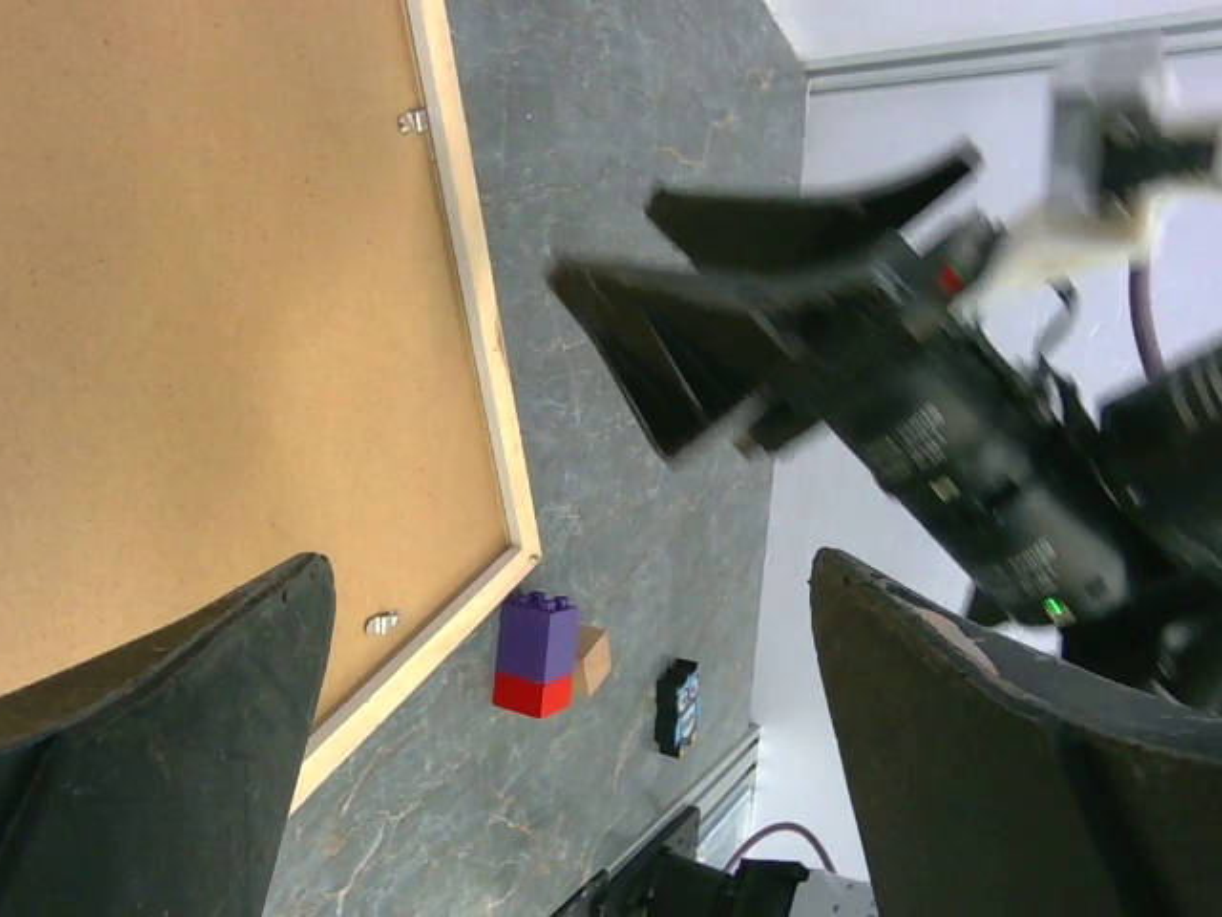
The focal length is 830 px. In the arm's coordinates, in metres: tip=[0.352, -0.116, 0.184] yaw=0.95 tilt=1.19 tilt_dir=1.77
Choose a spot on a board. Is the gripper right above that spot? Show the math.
Board: pixel (134, 371)
Where the gripper would land: (53, 489)
Gap right in the image: about 0.024 m
Gap up in the image: about 0.033 m
Image right, in the arm's axes = (cos(yaw), sin(yaw)) = (cos(0.95), sin(0.95)) = (0.582, 0.813)
Image up, in the arm's axes = (-sin(yaw), cos(yaw)) = (-0.813, 0.582)
Move = gap right * image right + gap up * image up = 0.024 * (0.582, 0.813) + 0.033 * (-0.813, 0.582) = (-0.013, 0.039) m
New position = tip + move = (0.352, -0.116) + (-0.013, 0.039) = (0.339, -0.077) m
Distance to move = sqrt((-0.013)^2 + 0.039^2) = 0.041 m
Lined up (within 0.02 m)? 0.041 >= 0.02, so no
